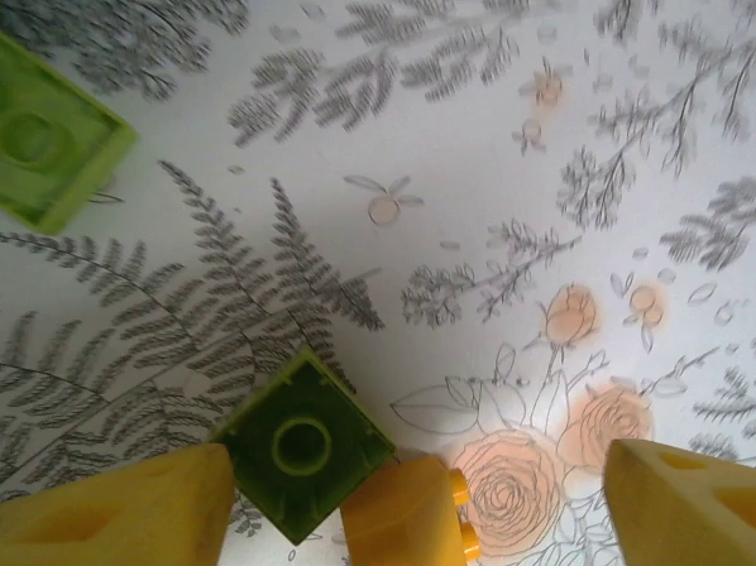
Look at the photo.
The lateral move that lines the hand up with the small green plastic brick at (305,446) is 2.6 centimetres to the left.
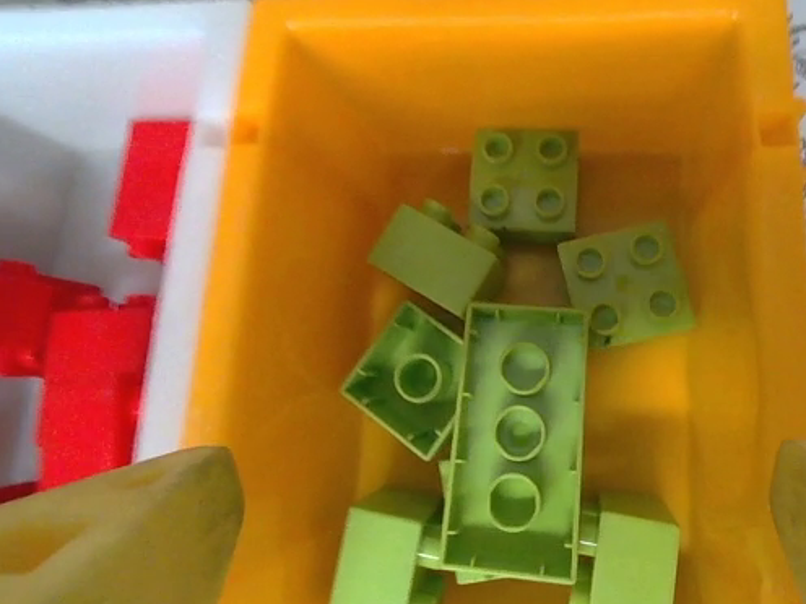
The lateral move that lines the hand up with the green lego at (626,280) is 3.4 centimetres to the right.
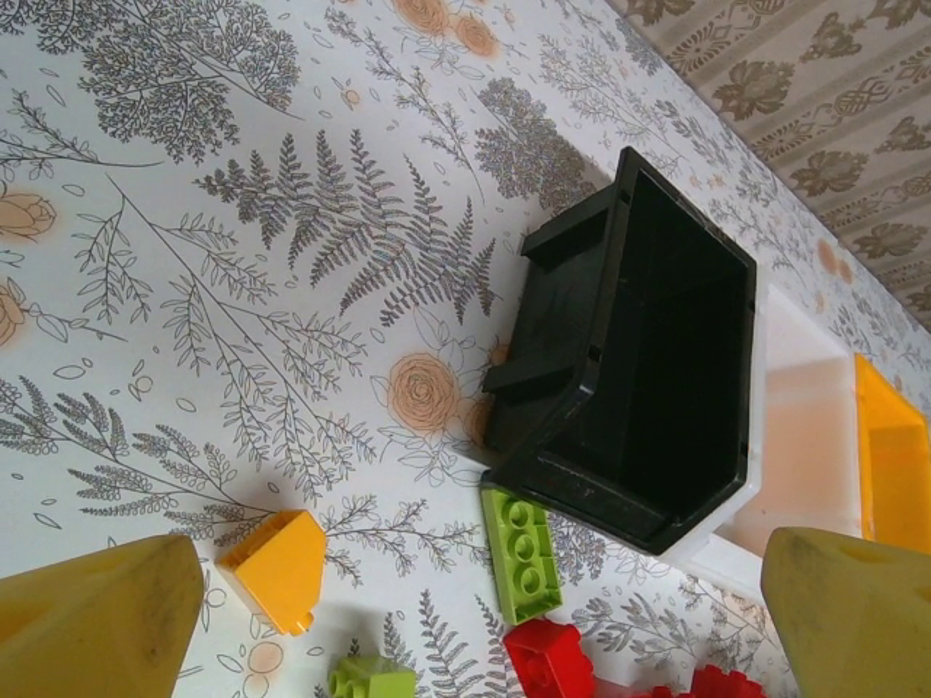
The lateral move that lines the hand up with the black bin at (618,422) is 9.0 centimetres to the right.
